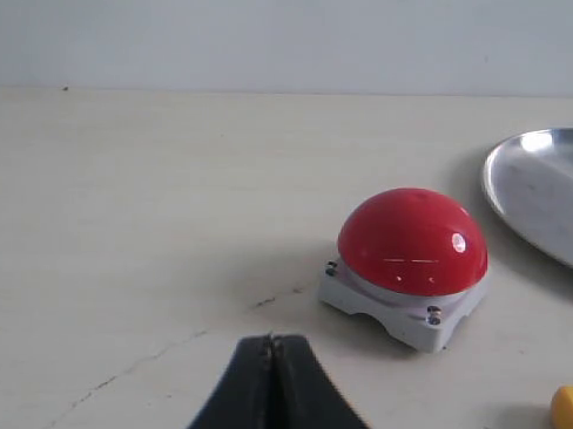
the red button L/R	right
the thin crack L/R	left
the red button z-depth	32 cm
